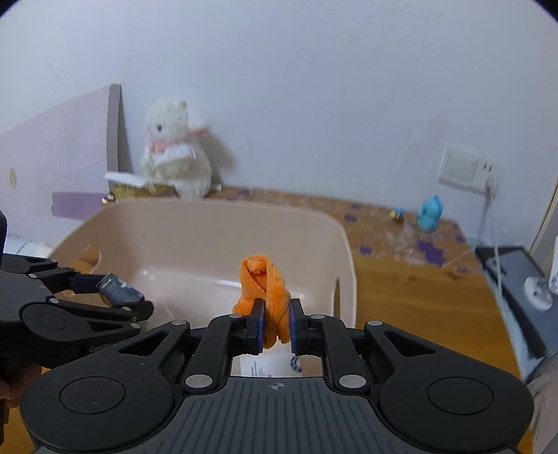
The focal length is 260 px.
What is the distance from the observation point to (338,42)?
37.7cm

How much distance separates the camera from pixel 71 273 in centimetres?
17.4

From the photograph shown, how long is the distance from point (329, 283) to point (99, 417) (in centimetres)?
24.9

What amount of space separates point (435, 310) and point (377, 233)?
7.66 inches

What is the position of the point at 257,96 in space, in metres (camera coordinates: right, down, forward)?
(-0.043, -0.306, 0.475)

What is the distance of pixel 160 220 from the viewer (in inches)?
11.99

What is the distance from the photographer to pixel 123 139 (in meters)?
0.584

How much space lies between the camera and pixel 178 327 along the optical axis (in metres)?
0.083

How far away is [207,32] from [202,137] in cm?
25.1

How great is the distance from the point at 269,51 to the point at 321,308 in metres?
0.477

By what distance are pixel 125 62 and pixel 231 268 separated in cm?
60.6

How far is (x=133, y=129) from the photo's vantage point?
564 mm

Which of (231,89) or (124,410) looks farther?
(231,89)

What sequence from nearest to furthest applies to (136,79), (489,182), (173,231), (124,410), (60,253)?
(124,410), (60,253), (173,231), (489,182), (136,79)

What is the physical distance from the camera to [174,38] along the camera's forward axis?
1.351 ft

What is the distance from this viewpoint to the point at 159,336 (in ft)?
0.259

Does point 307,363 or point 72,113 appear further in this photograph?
point 72,113

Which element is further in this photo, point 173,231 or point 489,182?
point 489,182

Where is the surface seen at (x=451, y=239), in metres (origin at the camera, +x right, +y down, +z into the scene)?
(0.355, -0.011, 0.452)

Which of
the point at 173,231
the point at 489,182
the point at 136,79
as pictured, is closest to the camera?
the point at 173,231

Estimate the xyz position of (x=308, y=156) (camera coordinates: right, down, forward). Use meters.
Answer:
(0.062, -0.187, 0.532)

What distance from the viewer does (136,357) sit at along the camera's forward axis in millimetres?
61

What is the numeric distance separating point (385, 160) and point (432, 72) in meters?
0.223
